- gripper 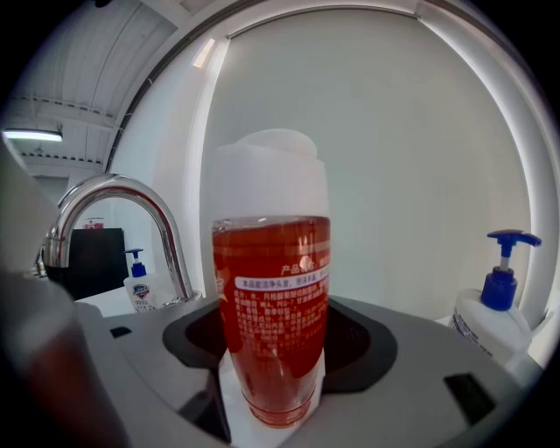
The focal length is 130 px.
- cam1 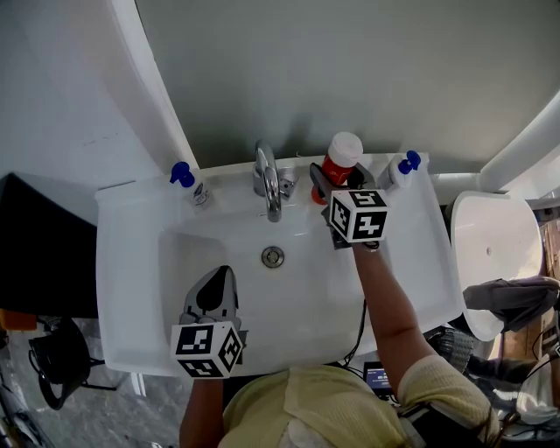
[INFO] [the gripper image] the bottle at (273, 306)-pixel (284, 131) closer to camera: the bottle at (273, 306)
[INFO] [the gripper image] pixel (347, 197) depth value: 26.6 cm
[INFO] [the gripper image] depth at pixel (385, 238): 24.0 cm
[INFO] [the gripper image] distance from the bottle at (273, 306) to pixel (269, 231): 3.2 cm
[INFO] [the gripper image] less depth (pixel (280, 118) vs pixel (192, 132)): pixel (280, 118)
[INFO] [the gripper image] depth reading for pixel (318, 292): 6.1 cm
